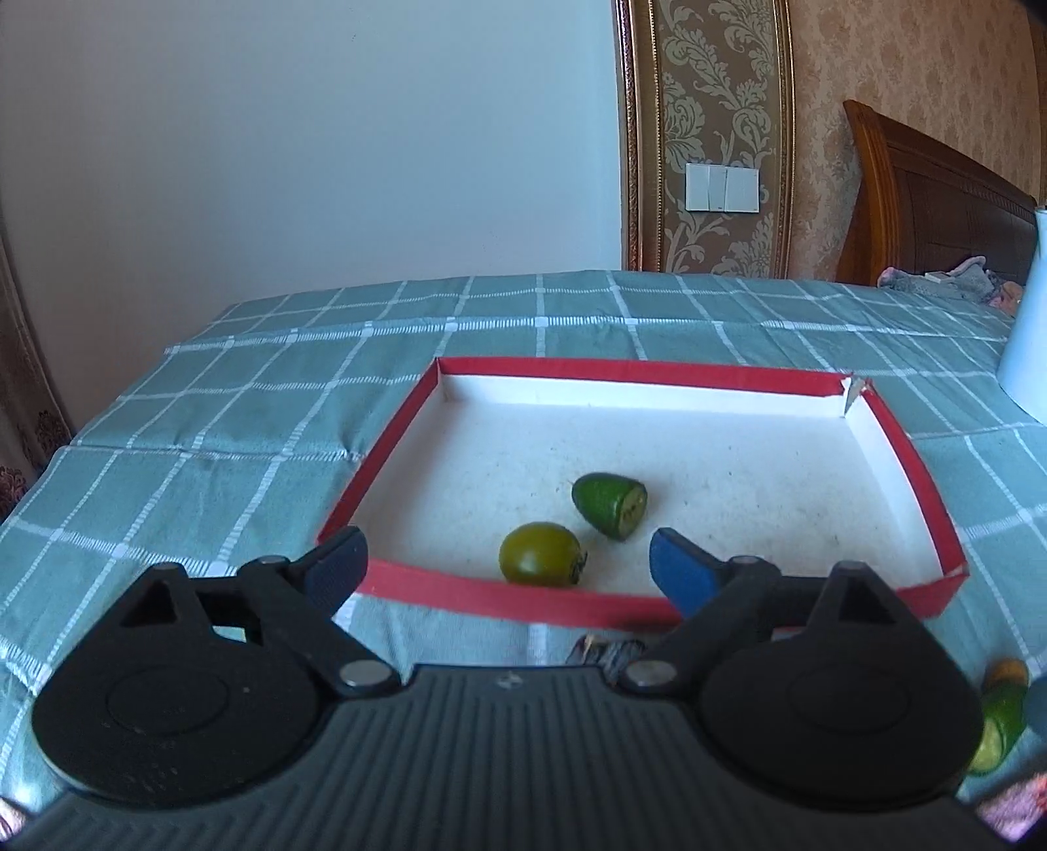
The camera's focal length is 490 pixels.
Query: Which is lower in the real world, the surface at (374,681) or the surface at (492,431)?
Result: It's the surface at (492,431).
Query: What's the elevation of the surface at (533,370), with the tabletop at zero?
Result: It's 2.5 cm up.
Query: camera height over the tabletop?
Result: The camera is at 18.7 cm.
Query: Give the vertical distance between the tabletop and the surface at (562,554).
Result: Its height is 3.5 cm.
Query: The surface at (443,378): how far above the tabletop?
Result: Its height is 1.9 cm.
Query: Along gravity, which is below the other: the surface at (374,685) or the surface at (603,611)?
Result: It's the surface at (603,611).
